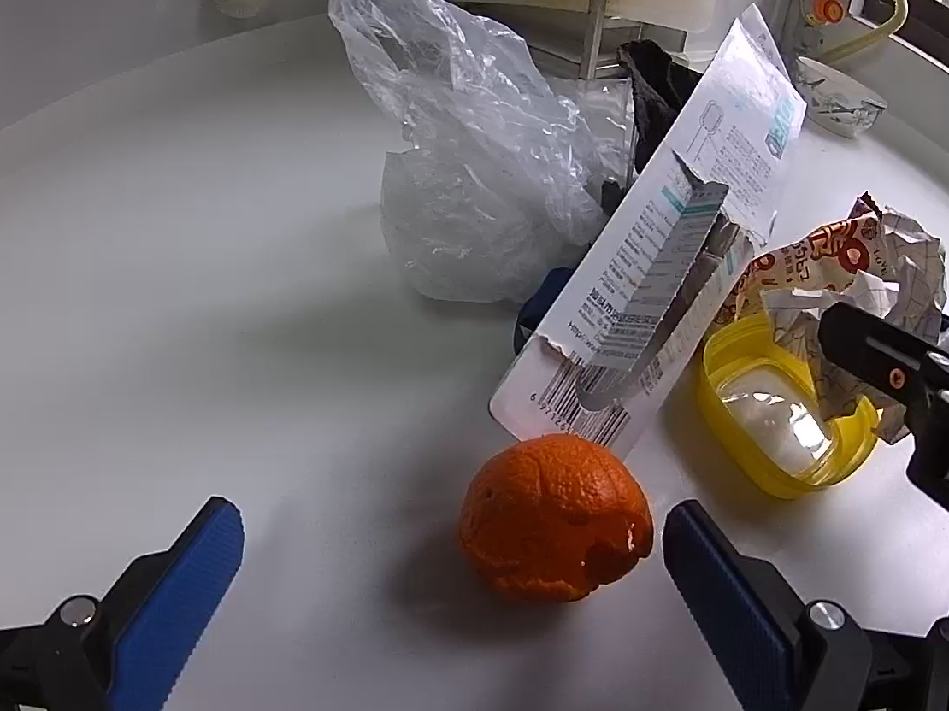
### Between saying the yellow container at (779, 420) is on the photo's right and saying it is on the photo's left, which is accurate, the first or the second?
the first

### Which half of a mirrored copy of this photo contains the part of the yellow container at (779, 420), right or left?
left

